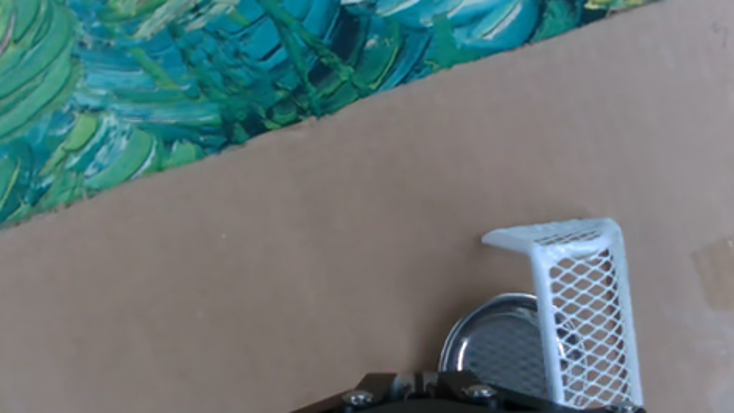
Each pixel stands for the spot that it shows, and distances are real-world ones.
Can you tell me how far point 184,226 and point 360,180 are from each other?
0.069 m

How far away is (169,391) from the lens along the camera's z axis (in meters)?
0.273

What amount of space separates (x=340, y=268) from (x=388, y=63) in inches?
3.37

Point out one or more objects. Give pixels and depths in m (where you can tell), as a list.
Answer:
- plate (493, 351): 0.283 m
- cardboard sheet (231, 281): 0.276 m
- goal (588, 306)

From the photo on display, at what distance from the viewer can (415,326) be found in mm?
284

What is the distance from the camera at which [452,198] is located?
11.28 inches

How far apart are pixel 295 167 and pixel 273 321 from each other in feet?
0.199

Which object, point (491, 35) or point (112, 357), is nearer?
point (112, 357)

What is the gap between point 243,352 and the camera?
0.907 ft

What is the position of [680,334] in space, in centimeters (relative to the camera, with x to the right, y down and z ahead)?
(13.7, 5.6, 29.9)

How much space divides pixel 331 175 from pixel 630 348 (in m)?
0.144

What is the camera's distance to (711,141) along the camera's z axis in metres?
0.301

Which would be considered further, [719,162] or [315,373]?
[719,162]

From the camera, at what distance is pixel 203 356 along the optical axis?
0.901ft

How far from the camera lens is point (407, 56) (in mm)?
288

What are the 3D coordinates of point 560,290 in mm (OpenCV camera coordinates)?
(69, 30, 247)

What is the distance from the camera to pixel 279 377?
278 millimetres
